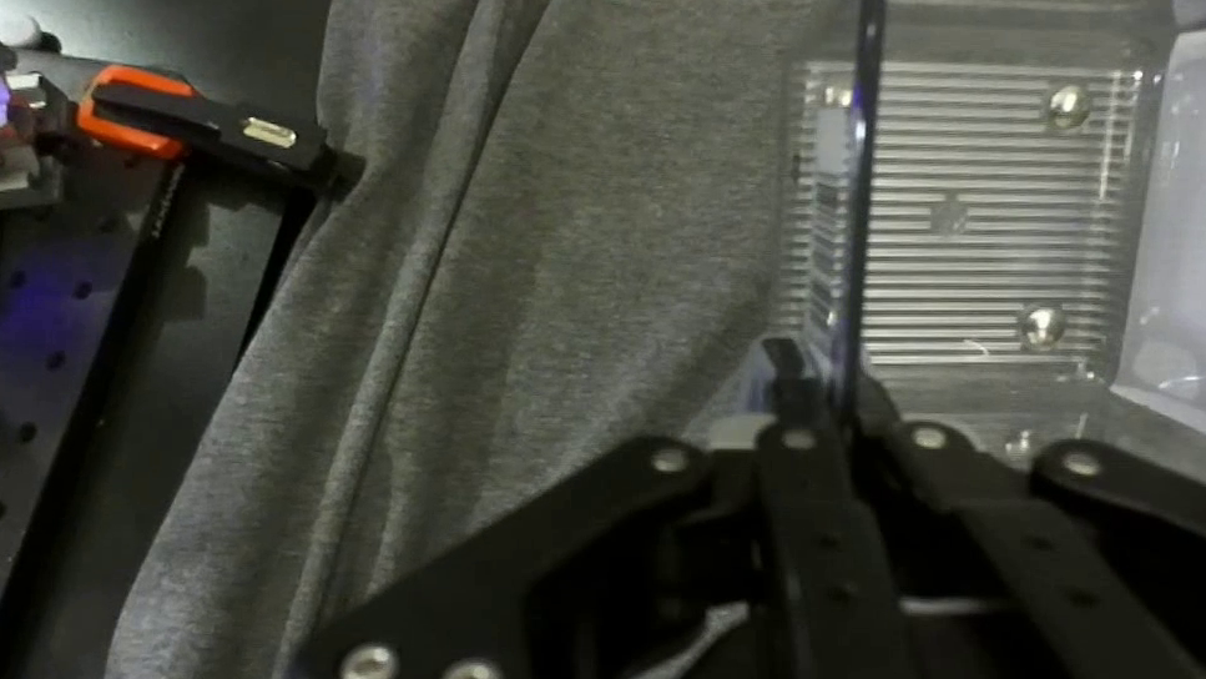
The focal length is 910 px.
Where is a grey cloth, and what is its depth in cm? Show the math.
Position in the image: (515, 316)
Edges: (332, 16), (720, 383)
Size in the image = √((720 − 332)² + (383 − 16)²) = 534 px
Physical size ≈ 20.3 cm
Depth = focal length × physical size ÷ size in the image = 910 × 20.3 ÷ 534 = 34.6 cm
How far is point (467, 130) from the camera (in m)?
0.326
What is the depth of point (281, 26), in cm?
36.3
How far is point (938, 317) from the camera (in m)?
0.214
